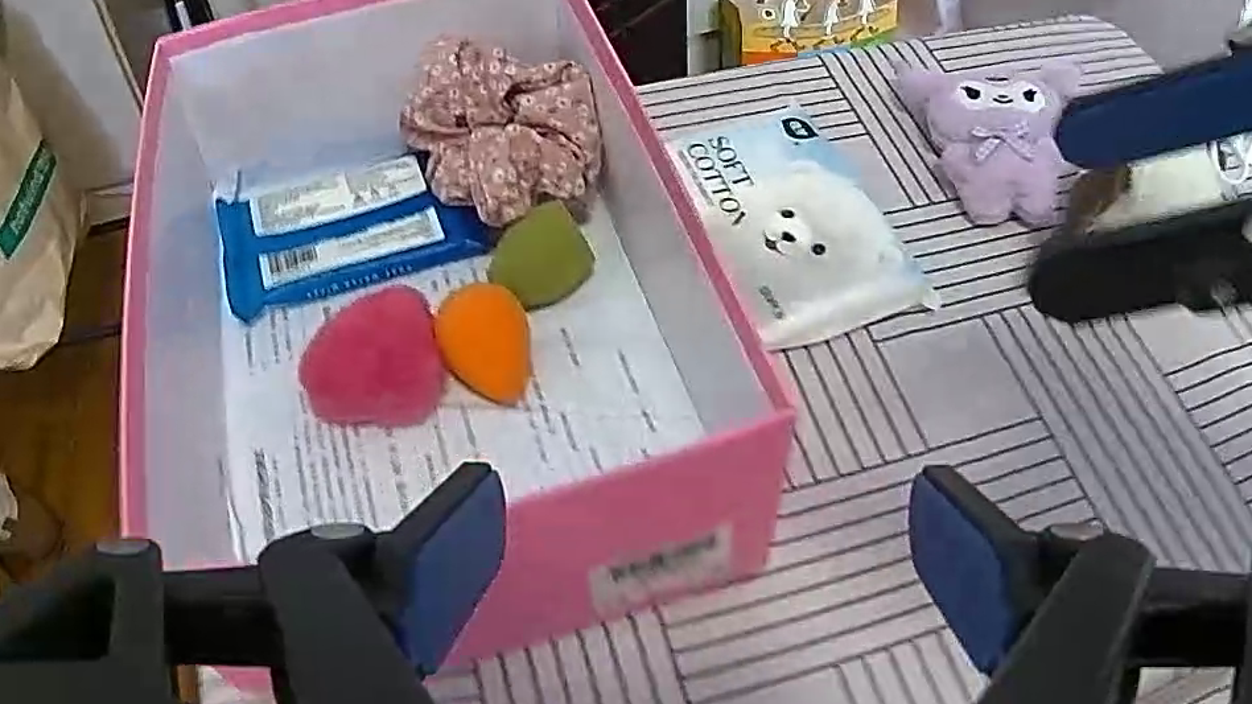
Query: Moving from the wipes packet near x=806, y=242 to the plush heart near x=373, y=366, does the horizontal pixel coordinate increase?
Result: no
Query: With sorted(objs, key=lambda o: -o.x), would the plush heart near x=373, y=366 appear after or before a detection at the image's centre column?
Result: after
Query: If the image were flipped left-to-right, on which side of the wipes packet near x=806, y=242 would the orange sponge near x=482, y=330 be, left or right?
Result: right
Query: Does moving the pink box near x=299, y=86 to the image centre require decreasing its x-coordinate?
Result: no
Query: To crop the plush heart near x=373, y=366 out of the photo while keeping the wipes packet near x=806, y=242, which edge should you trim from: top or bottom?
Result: bottom
